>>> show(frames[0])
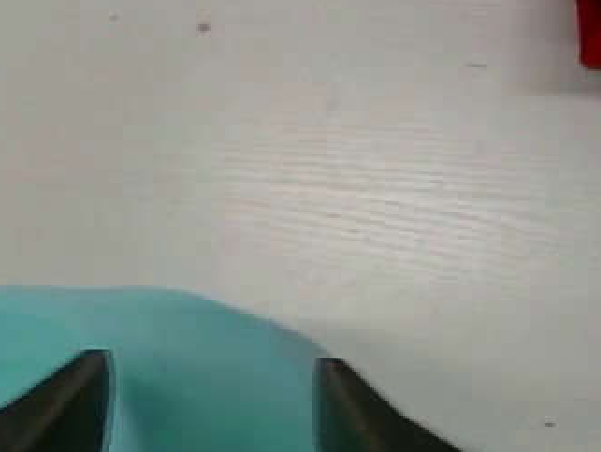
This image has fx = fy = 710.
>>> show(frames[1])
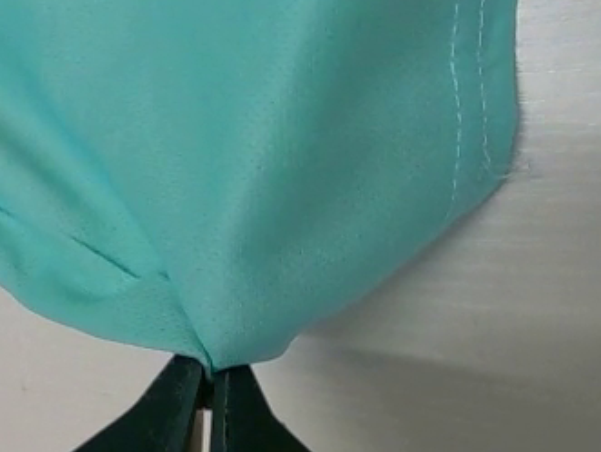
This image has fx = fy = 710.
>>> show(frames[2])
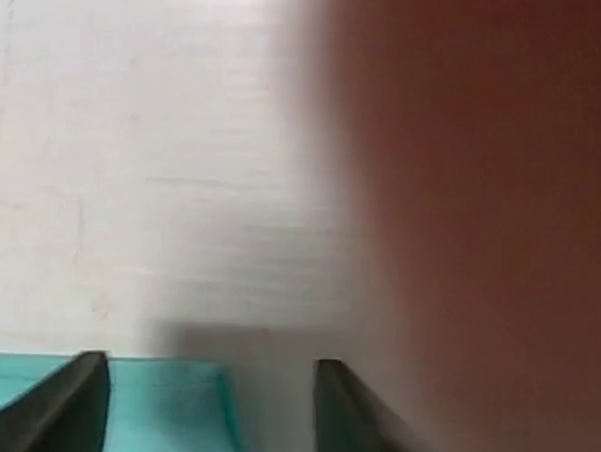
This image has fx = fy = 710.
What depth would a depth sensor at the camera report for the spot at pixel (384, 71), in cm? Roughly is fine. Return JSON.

{"answer_cm": 13}

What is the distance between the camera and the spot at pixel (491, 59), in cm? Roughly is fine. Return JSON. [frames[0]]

{"answer_cm": 36}

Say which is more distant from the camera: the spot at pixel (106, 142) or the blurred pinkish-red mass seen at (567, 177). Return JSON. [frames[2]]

{"answer": "spot at pixel (106, 142)"}

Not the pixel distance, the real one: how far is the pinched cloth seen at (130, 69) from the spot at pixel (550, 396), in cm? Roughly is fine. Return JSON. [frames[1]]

{"answer_cm": 13}

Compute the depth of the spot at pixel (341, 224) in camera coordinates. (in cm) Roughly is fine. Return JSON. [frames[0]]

{"answer_cm": 36}

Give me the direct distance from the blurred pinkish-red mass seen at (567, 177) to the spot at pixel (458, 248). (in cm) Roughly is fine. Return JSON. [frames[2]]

{"answer_cm": 2}

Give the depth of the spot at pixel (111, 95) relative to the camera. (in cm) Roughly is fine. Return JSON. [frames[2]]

{"answer_cm": 15}

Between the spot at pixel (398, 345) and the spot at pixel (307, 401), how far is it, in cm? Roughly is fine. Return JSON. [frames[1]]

{"answer_cm": 3}

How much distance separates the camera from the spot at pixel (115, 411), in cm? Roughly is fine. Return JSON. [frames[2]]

{"answer_cm": 17}

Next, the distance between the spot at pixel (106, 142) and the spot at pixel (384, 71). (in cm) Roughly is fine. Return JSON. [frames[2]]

{"answer_cm": 6}

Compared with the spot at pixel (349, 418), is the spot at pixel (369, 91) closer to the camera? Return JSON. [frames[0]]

{"answer": false}

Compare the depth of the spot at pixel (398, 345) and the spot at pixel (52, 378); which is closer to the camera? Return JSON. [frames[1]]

{"answer": "spot at pixel (398, 345)"}

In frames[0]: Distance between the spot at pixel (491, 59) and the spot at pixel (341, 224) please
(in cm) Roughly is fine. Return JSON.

{"answer_cm": 11}

